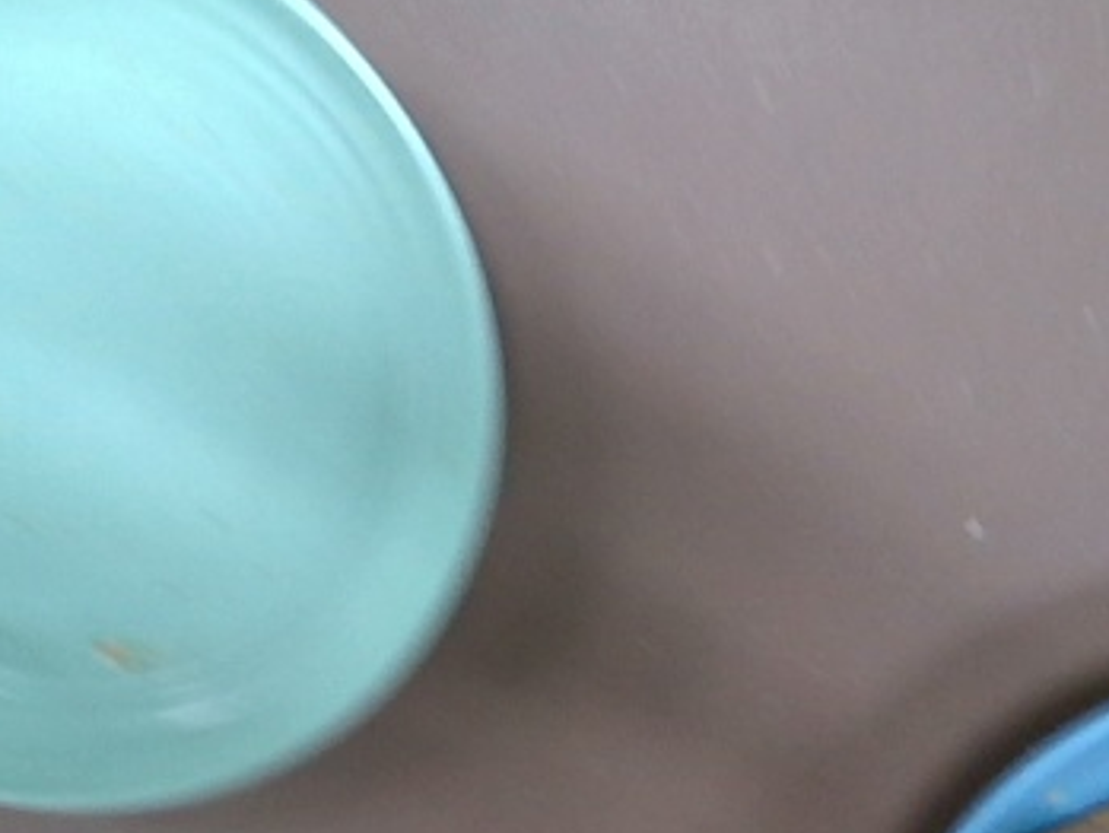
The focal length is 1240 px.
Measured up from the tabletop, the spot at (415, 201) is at 1.7 cm.
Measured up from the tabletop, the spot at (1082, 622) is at 0.0 cm.
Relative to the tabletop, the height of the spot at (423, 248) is 1.6 cm.
